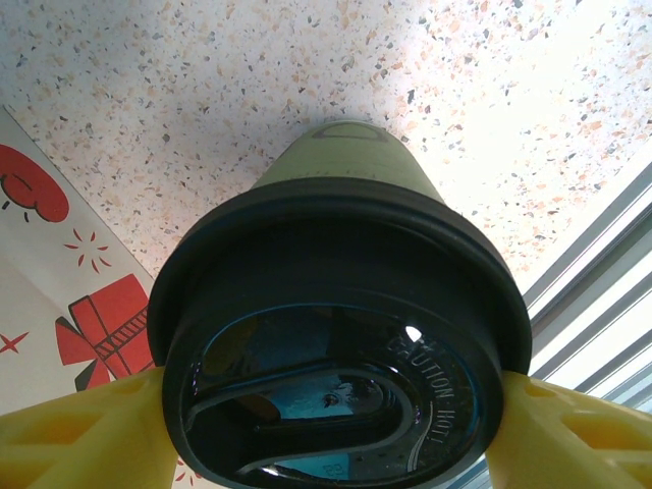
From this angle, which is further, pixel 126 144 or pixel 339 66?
pixel 126 144

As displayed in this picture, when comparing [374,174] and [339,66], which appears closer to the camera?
[374,174]

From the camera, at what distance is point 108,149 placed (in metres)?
0.187

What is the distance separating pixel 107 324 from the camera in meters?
0.189

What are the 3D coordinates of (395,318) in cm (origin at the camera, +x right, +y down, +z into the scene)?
(1.2, 1.3, 6.9)

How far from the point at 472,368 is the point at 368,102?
124mm

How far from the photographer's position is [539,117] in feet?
0.532

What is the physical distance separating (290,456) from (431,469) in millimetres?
33

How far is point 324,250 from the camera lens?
71 mm

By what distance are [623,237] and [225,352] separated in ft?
0.659

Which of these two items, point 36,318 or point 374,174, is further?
point 36,318

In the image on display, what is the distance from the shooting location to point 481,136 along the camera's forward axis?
0.168 meters

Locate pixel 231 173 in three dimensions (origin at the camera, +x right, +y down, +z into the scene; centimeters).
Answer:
(-4.5, -3.3, 18.8)

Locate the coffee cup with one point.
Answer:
(341, 173)

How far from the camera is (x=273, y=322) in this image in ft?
0.242

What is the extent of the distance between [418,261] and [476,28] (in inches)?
4.67

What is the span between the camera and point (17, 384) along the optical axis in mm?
145

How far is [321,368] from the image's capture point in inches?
2.99
